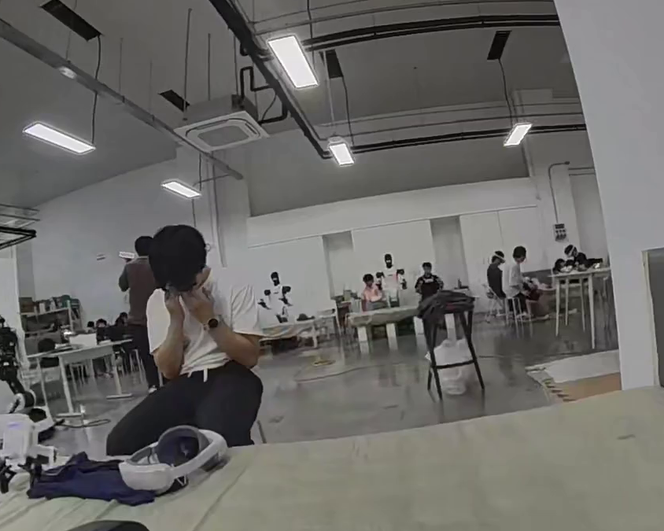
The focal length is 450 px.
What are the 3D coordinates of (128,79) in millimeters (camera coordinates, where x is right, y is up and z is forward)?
(-3569, 3196, 6939)

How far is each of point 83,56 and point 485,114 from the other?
7.33 m

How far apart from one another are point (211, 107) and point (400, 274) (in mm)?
4133

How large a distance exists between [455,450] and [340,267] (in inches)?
275.79

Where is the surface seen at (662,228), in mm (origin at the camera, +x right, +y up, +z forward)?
(938, 133, 1047)

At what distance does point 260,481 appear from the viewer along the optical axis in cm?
88.6

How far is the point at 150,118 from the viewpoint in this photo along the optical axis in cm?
711.1

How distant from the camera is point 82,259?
8697mm

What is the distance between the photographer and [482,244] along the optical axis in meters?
7.45

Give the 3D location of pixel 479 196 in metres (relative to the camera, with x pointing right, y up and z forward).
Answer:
(2.571, 1.271, 7.598)

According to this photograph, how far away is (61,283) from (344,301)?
20.125 ft

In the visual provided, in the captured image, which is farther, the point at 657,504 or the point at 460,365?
the point at 460,365

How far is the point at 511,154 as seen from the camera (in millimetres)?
7762

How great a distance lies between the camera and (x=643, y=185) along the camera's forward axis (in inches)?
44.82

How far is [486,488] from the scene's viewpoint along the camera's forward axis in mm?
660

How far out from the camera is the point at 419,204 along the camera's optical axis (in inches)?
306.48

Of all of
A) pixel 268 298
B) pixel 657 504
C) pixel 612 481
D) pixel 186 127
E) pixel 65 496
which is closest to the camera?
pixel 657 504

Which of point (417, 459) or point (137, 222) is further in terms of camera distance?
point (137, 222)

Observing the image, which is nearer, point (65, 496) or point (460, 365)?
point (65, 496)

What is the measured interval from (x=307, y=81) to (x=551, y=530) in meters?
5.29

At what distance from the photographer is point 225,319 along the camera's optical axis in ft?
5.08

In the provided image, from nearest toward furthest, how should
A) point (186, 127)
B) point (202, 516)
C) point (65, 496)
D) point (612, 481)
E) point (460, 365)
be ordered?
point (612, 481) < point (202, 516) < point (65, 496) < point (460, 365) < point (186, 127)

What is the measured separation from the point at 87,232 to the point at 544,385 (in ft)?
29.81
